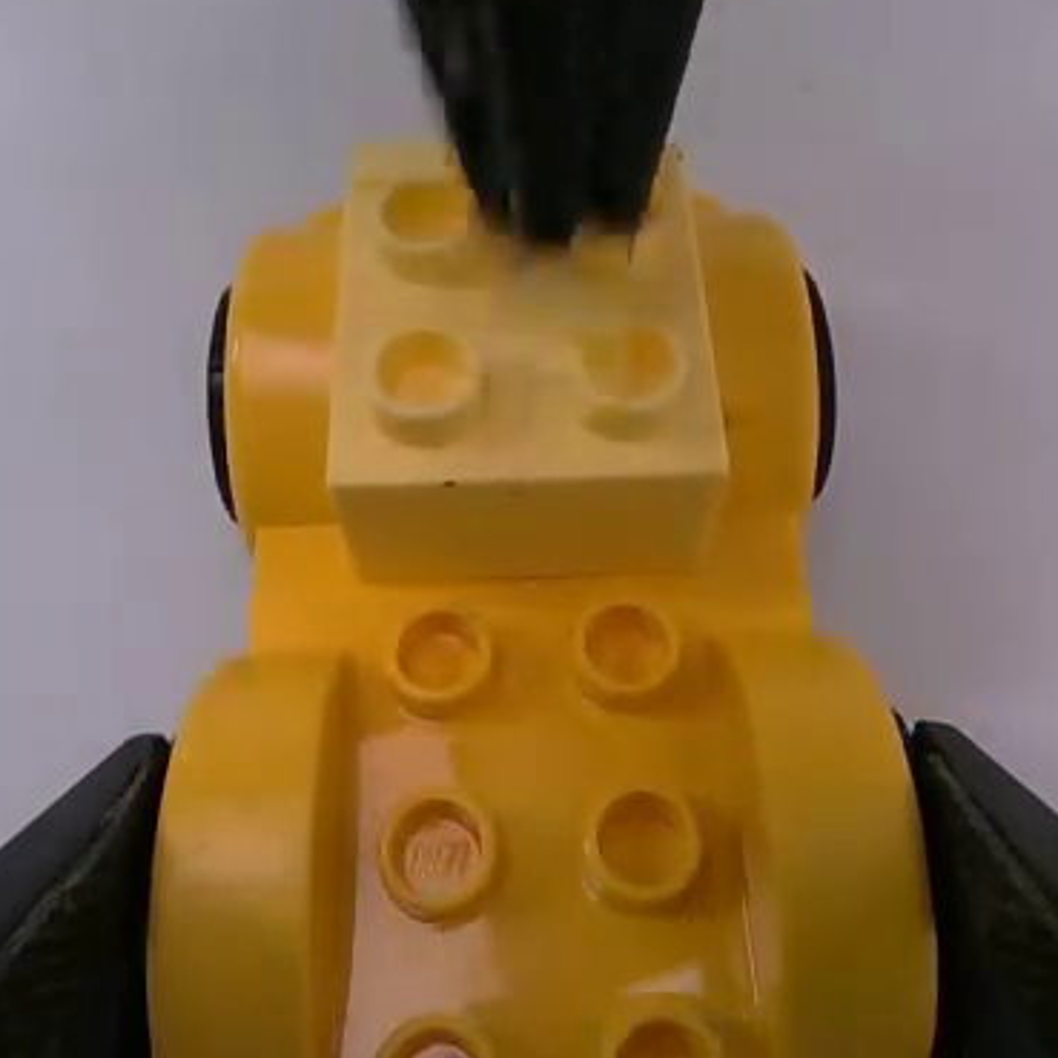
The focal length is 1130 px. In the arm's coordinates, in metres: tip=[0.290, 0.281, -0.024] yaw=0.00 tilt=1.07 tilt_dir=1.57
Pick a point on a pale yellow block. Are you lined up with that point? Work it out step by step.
Pale yellow block: pixel (526, 399)
Where the gripper would land if lowered vertically: (547, 798)
Gap right in the picture ≈ -0.001 m
Gap up in the picture ≈ 0.023 m
Picture right, in the arm's axes = (cos(yaw), sin(yaw)) = (cos(0.00), sin(0.00)) = (1.000, 0.000)
Picture up, in the arm's axes = (-sin(yaw), cos(yaw)) = (0.000, 1.000)
Move = gap right · picture right + gap up · picture up = -0.001 · (1.000, 0.000) + 0.023 · (0.000, 1.000) = (-0.001, 0.023) m
Target = tip + move = (0.290, 0.281) + (-0.001, 0.023) = (0.289, 0.304) m
Length of the move = √((-0.001)² + 0.023²) = 0.023 m
Lined up (within 0.02 m)? 0.023 ≥ 0.02, so no
